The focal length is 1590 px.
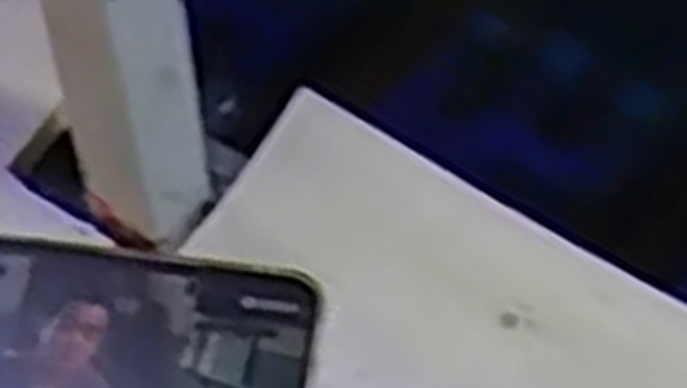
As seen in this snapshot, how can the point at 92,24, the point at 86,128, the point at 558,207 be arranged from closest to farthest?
1. the point at 92,24
2. the point at 86,128
3. the point at 558,207

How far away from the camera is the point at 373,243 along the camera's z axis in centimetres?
51.9

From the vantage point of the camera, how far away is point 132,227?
522 mm

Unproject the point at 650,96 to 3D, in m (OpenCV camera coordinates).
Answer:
(0.125, -0.040, 0.657)

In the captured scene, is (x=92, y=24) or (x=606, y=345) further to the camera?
(x=606, y=345)

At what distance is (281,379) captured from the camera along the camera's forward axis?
1.607ft

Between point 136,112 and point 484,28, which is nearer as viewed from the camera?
point 136,112

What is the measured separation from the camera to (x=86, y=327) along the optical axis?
497 mm

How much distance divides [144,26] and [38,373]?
0.119m

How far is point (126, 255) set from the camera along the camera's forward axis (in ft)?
1.689

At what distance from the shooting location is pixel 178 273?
512 millimetres

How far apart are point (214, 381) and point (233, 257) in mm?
48

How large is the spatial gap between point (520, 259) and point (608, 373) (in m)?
0.047

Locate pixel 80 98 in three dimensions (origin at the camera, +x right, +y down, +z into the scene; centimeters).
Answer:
(-8.0, -2.9, 47.9)

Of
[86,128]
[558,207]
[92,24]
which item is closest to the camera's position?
[92,24]

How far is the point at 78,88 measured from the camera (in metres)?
0.478

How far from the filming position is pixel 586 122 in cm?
65.0

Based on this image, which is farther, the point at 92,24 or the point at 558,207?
the point at 558,207

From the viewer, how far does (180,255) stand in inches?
20.40

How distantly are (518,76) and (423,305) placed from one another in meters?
0.179

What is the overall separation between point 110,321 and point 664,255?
230mm

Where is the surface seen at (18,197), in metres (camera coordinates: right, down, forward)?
(-0.112, 0.001, 0.540)

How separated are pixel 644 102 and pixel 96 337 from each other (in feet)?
0.879
